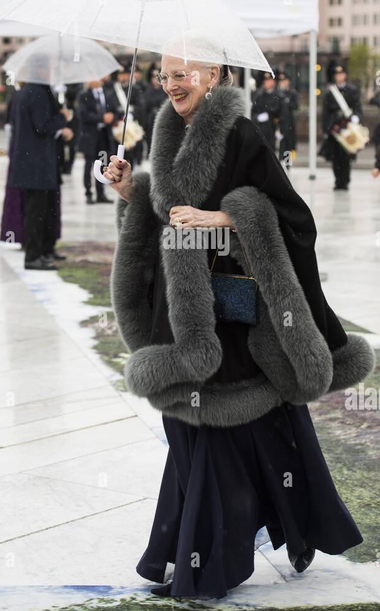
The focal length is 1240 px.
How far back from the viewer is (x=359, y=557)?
4373mm

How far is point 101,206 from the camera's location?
57.8ft

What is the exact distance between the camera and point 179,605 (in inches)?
155

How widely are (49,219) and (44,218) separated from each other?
77mm

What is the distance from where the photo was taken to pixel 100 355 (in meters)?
7.75

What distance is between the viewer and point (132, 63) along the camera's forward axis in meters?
4.06

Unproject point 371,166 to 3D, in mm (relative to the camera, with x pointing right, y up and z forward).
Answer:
(3997, 3053, 27151)

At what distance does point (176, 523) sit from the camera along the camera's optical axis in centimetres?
399

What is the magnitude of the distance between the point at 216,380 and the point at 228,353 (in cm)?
9

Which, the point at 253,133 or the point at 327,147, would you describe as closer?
the point at 253,133

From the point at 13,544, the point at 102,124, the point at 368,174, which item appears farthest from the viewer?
the point at 368,174

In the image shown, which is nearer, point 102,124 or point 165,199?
point 165,199

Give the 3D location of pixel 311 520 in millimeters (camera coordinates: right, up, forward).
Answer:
(394, -698, 4048)

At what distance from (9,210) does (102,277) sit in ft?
5.88

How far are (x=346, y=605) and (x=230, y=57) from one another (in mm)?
1770

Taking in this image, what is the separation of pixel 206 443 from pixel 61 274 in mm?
7331

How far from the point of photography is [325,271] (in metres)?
11.2

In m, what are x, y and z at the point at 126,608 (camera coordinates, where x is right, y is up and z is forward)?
(-0.20, -0.95, 3.90)

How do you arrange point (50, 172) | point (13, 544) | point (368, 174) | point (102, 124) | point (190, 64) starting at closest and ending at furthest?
point (190, 64), point (13, 544), point (50, 172), point (102, 124), point (368, 174)

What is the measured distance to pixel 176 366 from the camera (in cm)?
385

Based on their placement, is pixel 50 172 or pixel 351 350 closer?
pixel 351 350

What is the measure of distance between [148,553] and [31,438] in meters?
1.92

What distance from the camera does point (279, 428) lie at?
4.01 m
